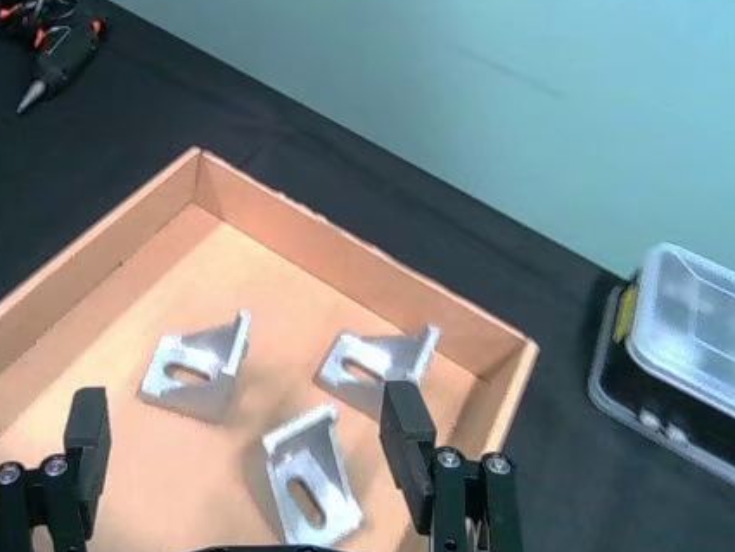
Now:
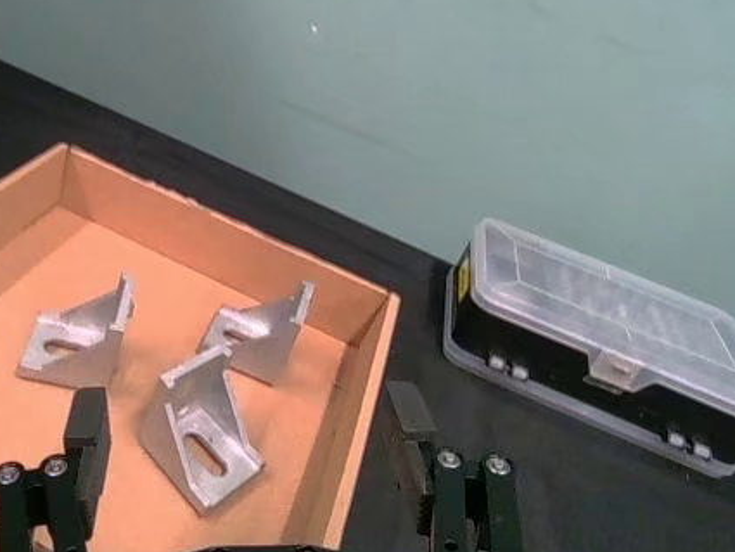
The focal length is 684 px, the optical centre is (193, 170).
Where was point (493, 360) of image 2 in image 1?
[645, 417]
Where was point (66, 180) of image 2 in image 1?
[199, 181]
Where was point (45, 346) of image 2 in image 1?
[165, 369]
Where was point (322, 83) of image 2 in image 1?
[500, 28]
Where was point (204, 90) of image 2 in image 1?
[367, 28]
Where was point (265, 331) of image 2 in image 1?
[386, 364]
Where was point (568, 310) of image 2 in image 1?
out of view
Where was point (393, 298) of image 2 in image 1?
[530, 345]
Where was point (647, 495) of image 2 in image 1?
out of view
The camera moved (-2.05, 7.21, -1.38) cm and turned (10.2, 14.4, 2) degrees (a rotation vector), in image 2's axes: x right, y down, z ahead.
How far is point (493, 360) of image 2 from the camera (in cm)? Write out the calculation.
In image 1: (645, 417)
Lens distortion: small
Corrected for the turn = (645, 417) rotated by (-10.2, -14.4, -2) degrees = (462, 511)
Shift in y = 511 - 360 = 151 px
Pixels from centre = 511 - 170 = 341 px
Depth = (focal length × move down - pixels from centre × move ahead) / shift = (684 × 7.21 - 341 × (-1.38)) / 151 = (4931.64 - (-470.58)) / 151 = 5402.22 / 151 = 35.8 cm
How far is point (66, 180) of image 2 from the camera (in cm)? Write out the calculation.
In image 1: (199, 181)
Lens distortion: small
Corrected for the turn = (199, 181) rotated by (-10.2, -14.4, -2) degrees = (24, 310)
Shift in y = 310 - 180 = 130 px
Pixels from centre = 310 - 170 = 140 px
Depth = (focal length × move down - pixels from centre × move ahead) / shift = (684 × 7.21 - 140 × (-1.38)) / 130 = (4931.64 - (-193.2)) / 130 = 5124.84 / 130 = 39.4 cm
